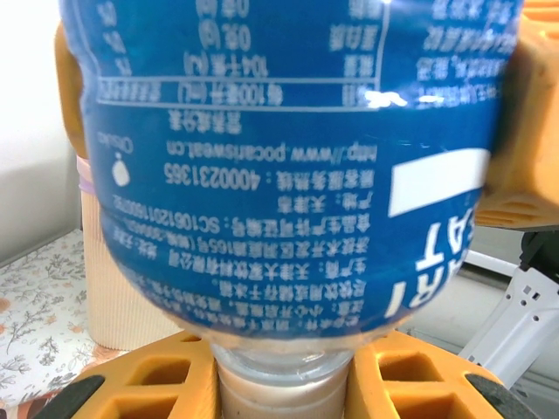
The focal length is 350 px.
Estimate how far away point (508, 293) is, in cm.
37.6
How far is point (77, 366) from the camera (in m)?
0.497
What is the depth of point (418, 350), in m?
0.071
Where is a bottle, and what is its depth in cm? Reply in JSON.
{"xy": [292, 161], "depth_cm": 4.5}
